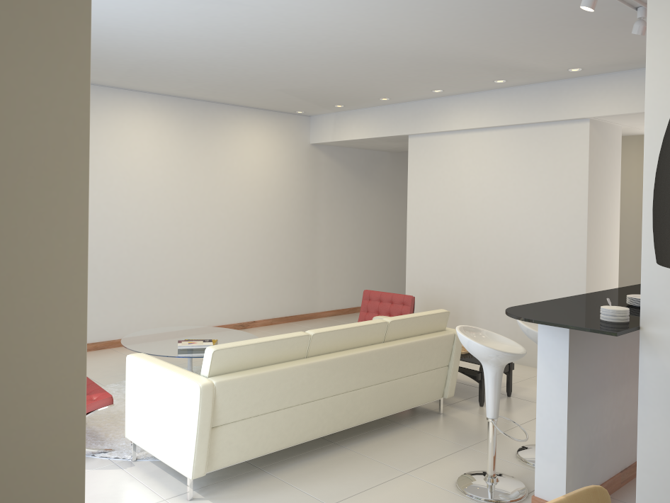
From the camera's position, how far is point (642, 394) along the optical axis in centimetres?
317

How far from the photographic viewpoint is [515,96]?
710cm

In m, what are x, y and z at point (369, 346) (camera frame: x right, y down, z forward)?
(0.26, 0.70, 4.74)

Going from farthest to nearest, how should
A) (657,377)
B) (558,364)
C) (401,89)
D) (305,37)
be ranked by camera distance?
(401,89) → (305,37) → (558,364) → (657,377)

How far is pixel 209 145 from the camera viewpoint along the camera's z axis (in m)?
8.51

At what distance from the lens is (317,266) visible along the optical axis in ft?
32.8

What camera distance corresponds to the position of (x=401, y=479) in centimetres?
420

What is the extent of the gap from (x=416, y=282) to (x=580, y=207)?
246cm

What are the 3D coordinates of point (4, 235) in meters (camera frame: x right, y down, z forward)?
(-0.79, -0.04, 1.49)

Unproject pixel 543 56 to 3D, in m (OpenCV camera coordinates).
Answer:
(1.92, -1.79, 5.67)

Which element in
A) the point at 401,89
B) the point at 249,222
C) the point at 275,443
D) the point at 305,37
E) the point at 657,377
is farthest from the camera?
the point at 249,222

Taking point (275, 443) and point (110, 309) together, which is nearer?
point (275, 443)

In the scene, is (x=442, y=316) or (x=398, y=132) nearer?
(x=442, y=316)

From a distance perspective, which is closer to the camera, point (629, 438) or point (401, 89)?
point (629, 438)

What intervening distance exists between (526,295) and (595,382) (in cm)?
343

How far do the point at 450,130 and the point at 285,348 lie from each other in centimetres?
457

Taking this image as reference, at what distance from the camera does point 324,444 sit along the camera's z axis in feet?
15.7

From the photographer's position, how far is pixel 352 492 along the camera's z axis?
13.2 ft

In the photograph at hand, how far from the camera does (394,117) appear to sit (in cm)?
844

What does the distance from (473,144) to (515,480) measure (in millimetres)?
4508

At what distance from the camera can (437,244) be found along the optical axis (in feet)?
26.6

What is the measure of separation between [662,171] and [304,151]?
8.97 m

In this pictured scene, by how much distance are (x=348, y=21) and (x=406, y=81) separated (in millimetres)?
2349
